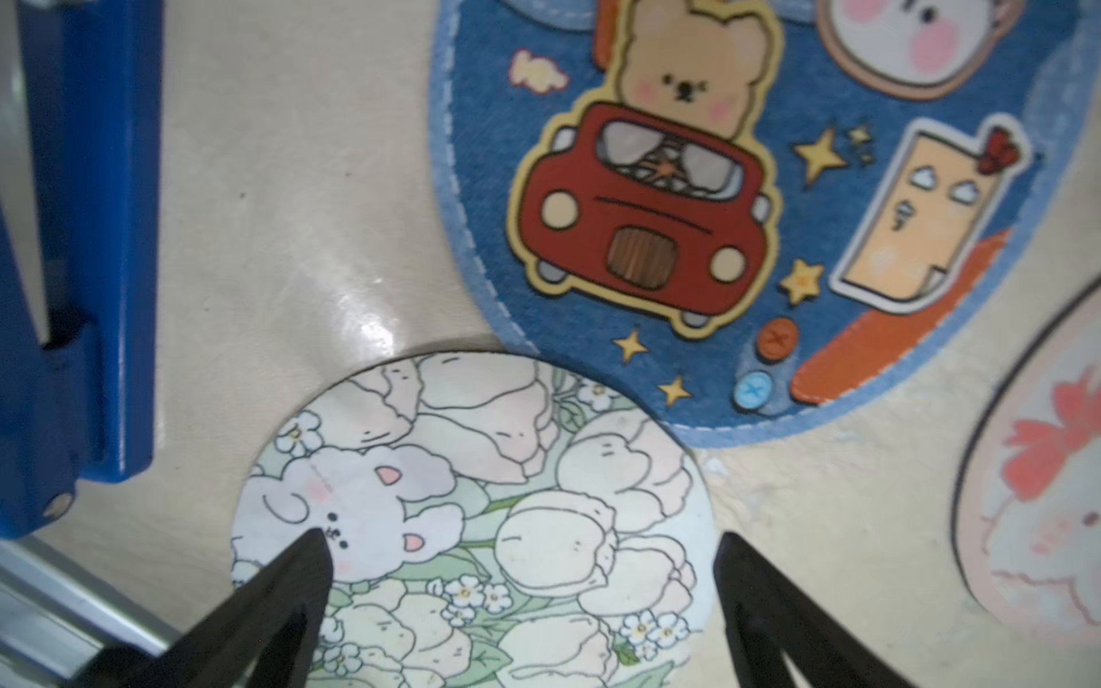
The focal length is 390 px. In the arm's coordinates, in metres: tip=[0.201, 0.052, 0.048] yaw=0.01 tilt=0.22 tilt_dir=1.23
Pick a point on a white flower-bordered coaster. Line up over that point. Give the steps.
White flower-bordered coaster: at (502, 497)
Going straight down, the gripper lands at: (530, 464)
Offset right in the image ~ -0.010 m
Offset up in the image ~ -0.013 m
Image right, in the arm's axes = (cos(yaw), sin(yaw)) = (cos(0.01), sin(0.01)) = (1.000, 0.010)
Image up, in the arm's axes = (-sin(yaw), cos(yaw)) = (-0.010, 1.000)
Move = offset right * image right + offset up * image up = -0.010 * (1.000, 0.010) + (-0.013) * (-0.010, 1.000) = (-0.010, -0.013) m
Goal = tip + move = (0.201, 0.052) + (-0.010, -0.013) = (0.191, 0.039) m
Distance to move = sqrt((-0.010)**2 + (-0.013)**2) = 0.016 m
Lined up before the move (within 0.02 m)? 0.016 < 0.02, so yes
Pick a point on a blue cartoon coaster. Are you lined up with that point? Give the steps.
Blue cartoon coaster: at (747, 192)
Going straight down, the gripper lands at: (530, 464)
Offset right in the image ~ 0.063 m
Offset up in the image ~ 0.082 m
Image right, in the arm's axes = (cos(yaw), sin(yaw)) = (cos(0.01), sin(0.01)) = (1.000, 0.010)
Image up, in the arm's axes = (-sin(yaw), cos(yaw)) = (-0.010, 1.000)
Move = offset right * image right + offset up * image up = 0.063 * (1.000, 0.010) + 0.082 * (-0.010, 1.000) = (0.062, 0.083) m
Goal = tip + move = (0.201, 0.052) + (0.062, 0.083) = (0.263, 0.135) m
Distance to move = sqrt(0.062**2 + 0.083**2) = 0.104 m
Lined up (within 0.02 m)? 0.104 >= 0.02, so no
